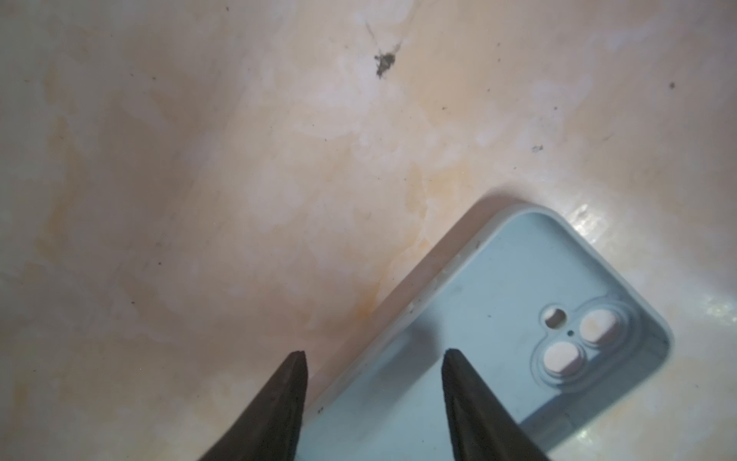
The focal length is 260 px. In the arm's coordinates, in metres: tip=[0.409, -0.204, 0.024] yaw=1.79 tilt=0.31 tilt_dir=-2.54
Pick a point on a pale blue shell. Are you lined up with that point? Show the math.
Pale blue shell: pixel (498, 319)
Spot straight below the gripper: (374, 341)
Offset right in the picture ≈ 0.050 m
Offset up in the picture ≈ 0.011 m
Picture right, in the arm's axes = (cos(yaw), sin(yaw)) = (cos(1.79), sin(1.79)) = (-0.217, 0.976)
Picture up, in the arm's axes = (-sin(yaw), cos(yaw)) = (-0.976, -0.217)
Move = offset right × picture right + offset up × picture up = 0.050 × (-0.217, 0.976) + 0.011 × (-0.976, -0.217) = (-0.022, 0.046) m
Goal = tip + move = (0.409, -0.204) + (-0.022, 0.046) = (0.387, -0.158) m
Length of the move = √((-0.022)² + 0.046²) = 0.051 m
Lined up (within 0.02 m)? 0.051 ≥ 0.02, so no
